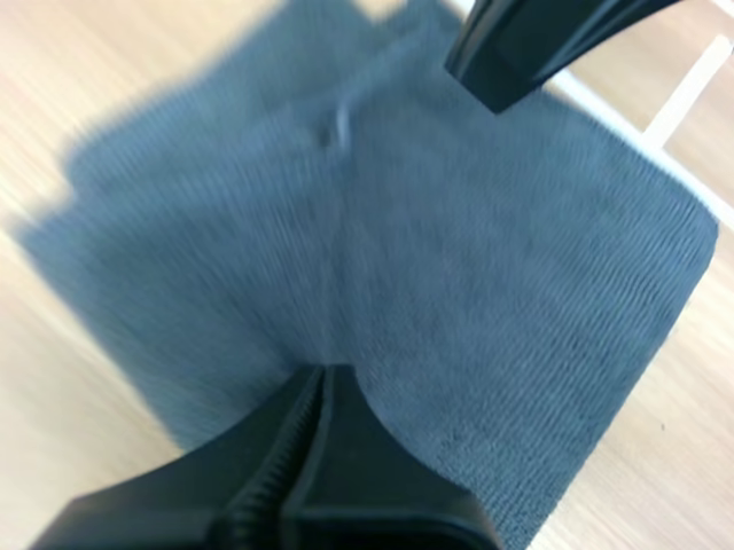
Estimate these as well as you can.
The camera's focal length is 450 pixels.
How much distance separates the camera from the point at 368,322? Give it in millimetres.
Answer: about 153 mm
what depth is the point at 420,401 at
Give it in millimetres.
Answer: about 147 mm
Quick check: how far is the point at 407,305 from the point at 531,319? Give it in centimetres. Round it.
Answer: about 5 cm
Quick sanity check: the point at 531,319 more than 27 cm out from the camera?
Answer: no
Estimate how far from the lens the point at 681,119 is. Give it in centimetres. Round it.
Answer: about 23 cm
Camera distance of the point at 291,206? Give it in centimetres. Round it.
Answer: about 16 cm
